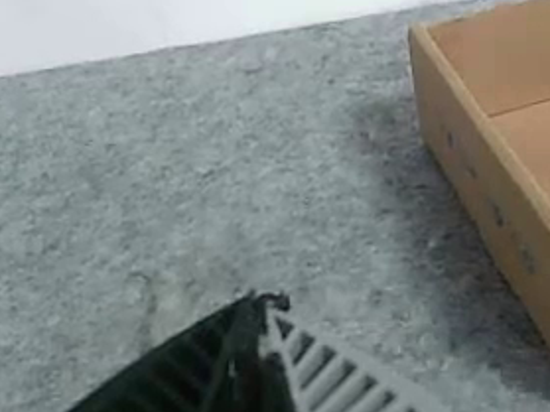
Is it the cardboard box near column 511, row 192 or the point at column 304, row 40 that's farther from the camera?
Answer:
The point at column 304, row 40.
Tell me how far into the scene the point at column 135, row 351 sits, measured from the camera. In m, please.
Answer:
Roughly 0.295 m.
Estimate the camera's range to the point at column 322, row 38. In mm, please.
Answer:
Roughly 439 mm.
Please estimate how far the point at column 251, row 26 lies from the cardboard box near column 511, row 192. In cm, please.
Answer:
Roughly 24.1 cm.
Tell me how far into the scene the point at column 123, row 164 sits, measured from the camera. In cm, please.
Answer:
Roughly 38.6 cm.
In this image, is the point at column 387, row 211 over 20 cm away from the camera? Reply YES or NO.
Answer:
YES.
